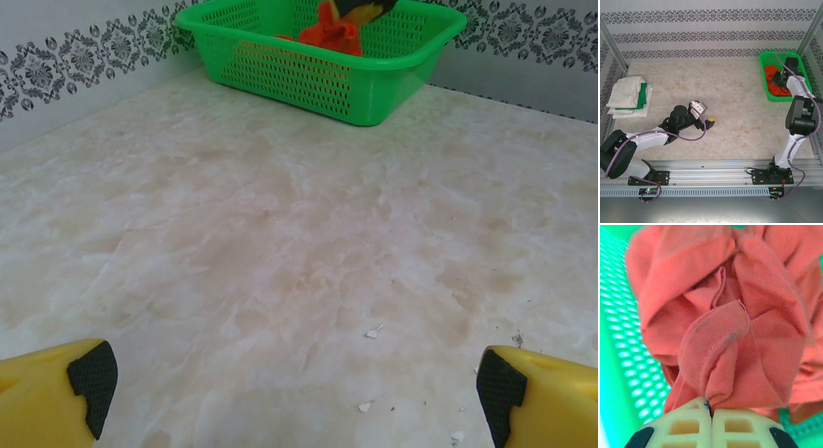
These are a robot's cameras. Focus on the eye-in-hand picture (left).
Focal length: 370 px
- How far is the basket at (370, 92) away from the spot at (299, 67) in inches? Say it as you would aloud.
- Four inches
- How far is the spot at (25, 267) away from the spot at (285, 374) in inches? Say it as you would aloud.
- Ten inches
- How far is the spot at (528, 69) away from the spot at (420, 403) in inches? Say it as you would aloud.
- Twenty-one inches
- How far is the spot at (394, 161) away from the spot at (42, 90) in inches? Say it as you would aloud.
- Eighteen inches
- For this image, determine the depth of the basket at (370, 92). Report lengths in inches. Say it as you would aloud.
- Seventeen inches
